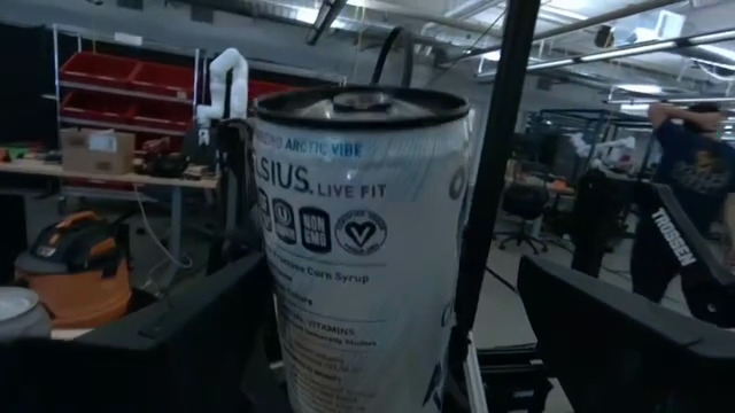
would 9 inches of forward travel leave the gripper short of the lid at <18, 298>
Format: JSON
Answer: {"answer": false}
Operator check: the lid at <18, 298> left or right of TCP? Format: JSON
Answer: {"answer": "left"}
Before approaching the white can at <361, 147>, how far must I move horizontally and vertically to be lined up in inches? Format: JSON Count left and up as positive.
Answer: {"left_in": 0.5, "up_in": 1.6}
